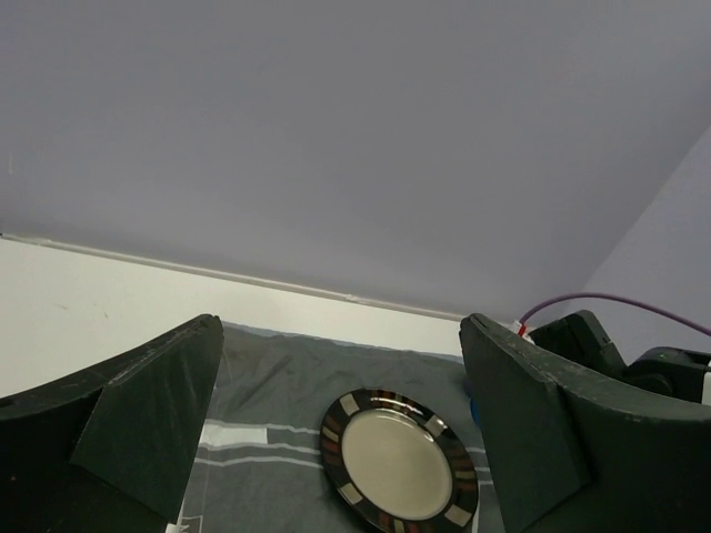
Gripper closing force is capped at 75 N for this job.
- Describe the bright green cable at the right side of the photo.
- The cable is purple, not green.
- Tell me if the plate at pixel (398, 458) is farther away than point (641, 250). Return JSON.
- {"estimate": false}
- Tell me how far it is between point (103, 476) and point (534, 335). Give it in millimetres. Return JSON.
- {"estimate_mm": 494}
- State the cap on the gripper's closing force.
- 75 N
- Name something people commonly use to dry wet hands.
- A towel
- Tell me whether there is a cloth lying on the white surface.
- Yes, a grey cloth is spread on the white surface.
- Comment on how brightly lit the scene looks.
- The scene is rather dim, with the gripper fingers looking especially dark.
